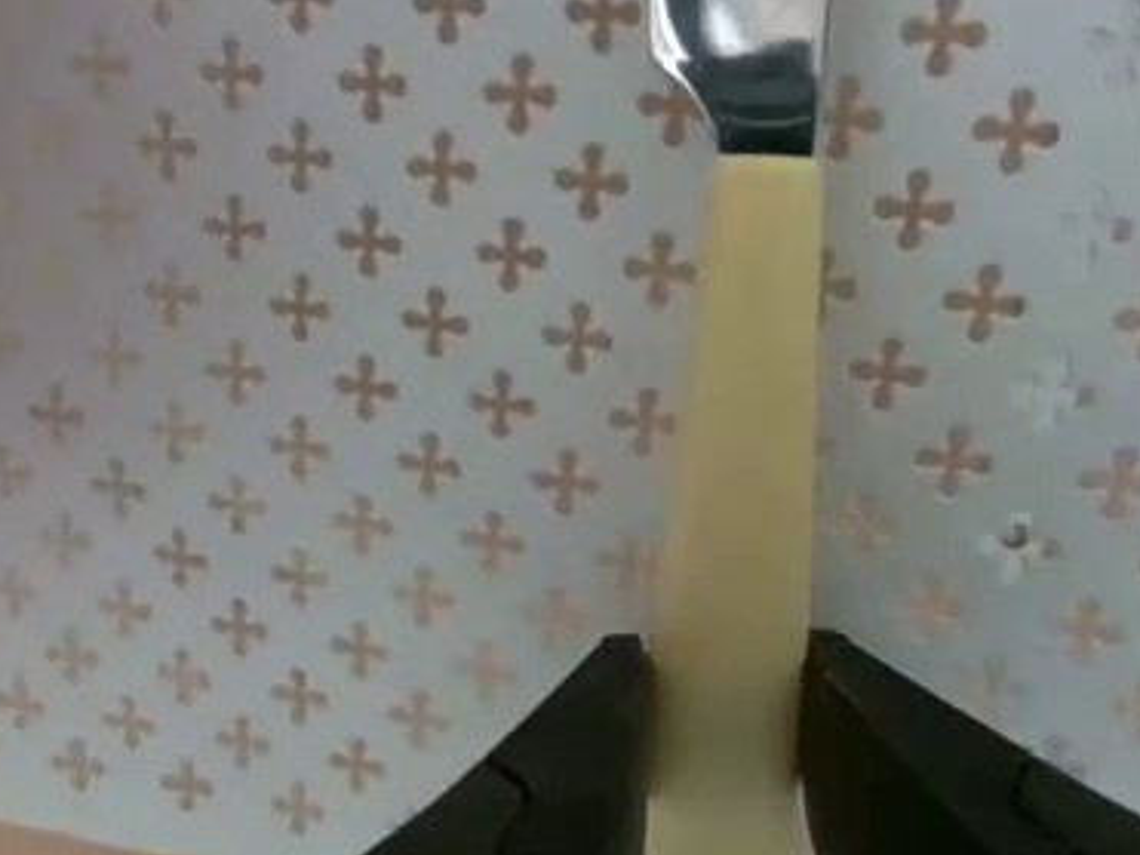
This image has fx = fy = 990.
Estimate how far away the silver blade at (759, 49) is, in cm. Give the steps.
True size ≈ 1.6 cm
Endpoints: (652, 49), (821, 49)
Apparent size = 821 - 652 = 169 px
Distance = focal length · true size / apparent size = 990 · 1.6 / 169 = 9.4 cm
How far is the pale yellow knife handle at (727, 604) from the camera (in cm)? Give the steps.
True size ≈ 1.5 cm
Endpoints: (658, 601), (805, 609)
Apparent size = √((805 - 658)² + (609 - 601)²) = 147 px
Distance = focal length · true size / apparent size = 990 · 1.5 / 147 = 10.1 cm
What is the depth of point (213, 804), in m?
0.13
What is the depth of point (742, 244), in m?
0.09
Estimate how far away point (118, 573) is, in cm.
12.4
